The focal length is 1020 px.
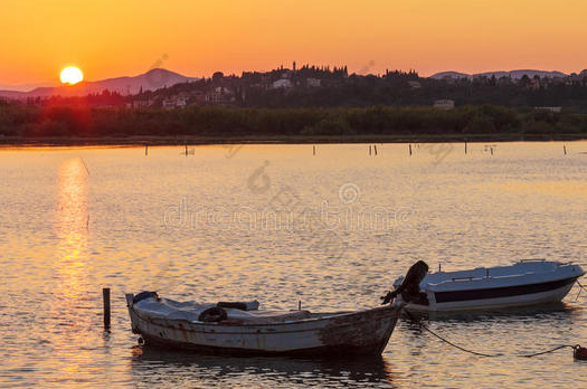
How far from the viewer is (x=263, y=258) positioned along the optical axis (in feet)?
182

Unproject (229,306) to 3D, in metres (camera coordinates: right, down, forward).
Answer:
(-2.06, 3.64, 32.84)

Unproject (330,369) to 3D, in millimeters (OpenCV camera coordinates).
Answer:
(1098, 5209, 30159)

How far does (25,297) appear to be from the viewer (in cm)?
4335

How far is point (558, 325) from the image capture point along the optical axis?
3649 centimetres

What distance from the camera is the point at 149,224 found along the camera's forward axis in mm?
78372

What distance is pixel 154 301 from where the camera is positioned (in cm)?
3425

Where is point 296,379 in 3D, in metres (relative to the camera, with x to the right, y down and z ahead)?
(0.10, 5.35, 29.27)

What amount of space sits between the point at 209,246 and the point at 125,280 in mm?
13313

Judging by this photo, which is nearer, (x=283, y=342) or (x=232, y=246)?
(x=283, y=342)

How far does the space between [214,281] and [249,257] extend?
829 cm

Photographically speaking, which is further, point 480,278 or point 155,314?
point 480,278

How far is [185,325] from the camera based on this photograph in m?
31.8

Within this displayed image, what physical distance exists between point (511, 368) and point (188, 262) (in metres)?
27.5

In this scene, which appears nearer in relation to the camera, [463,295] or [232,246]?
[463,295]

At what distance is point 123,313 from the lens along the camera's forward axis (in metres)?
39.1

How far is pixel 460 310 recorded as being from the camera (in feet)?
127

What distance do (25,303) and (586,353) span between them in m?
22.8

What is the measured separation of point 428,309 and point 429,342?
14.6ft

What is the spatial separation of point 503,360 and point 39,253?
1434 inches

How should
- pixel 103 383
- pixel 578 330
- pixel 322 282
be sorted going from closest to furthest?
pixel 103 383, pixel 578 330, pixel 322 282

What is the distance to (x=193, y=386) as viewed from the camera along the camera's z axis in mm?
28865

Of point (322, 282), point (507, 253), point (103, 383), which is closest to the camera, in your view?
point (103, 383)
